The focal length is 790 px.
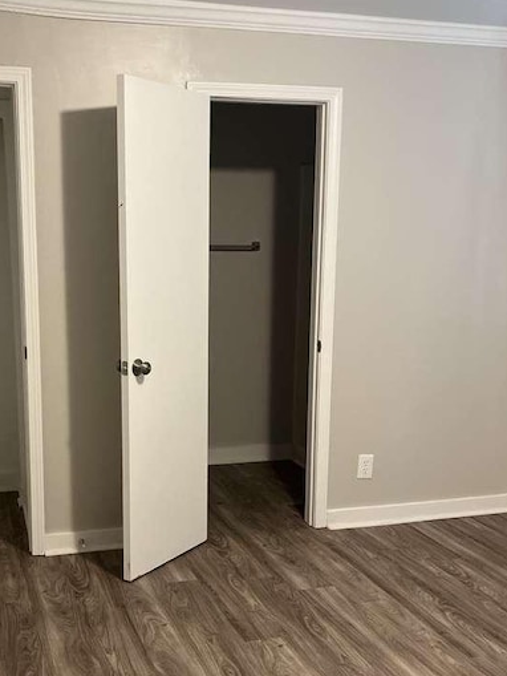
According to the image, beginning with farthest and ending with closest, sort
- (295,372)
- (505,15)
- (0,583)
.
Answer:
(295,372), (505,15), (0,583)

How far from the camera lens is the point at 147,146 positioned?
3244 millimetres

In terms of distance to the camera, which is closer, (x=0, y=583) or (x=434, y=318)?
(x=0, y=583)

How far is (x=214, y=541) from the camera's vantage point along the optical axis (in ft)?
12.5

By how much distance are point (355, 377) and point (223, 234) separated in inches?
61.6

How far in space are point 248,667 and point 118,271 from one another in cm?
176

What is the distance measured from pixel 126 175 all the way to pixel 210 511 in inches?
76.6

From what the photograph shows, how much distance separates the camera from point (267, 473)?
16.4 ft

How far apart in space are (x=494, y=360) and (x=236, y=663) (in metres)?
2.35

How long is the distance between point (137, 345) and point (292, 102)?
4.66 ft

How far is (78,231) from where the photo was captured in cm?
347

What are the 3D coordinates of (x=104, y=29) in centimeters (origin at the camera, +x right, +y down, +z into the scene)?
(-64, -130, 343)

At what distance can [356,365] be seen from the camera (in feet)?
13.2

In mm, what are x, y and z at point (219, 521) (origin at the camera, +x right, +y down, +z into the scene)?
(-179, 968, 4094)

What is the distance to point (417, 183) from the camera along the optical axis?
4.04m

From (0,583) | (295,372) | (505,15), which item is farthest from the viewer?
(295,372)

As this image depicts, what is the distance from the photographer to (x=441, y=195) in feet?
13.4

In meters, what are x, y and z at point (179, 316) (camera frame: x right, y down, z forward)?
(-0.33, -0.09, 3.47)

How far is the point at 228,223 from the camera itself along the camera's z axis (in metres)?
5.14

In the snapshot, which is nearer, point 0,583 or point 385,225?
point 0,583

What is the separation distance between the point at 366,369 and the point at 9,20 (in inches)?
90.0

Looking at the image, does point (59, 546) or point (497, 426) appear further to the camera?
point (497, 426)

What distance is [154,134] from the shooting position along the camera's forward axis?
3274mm
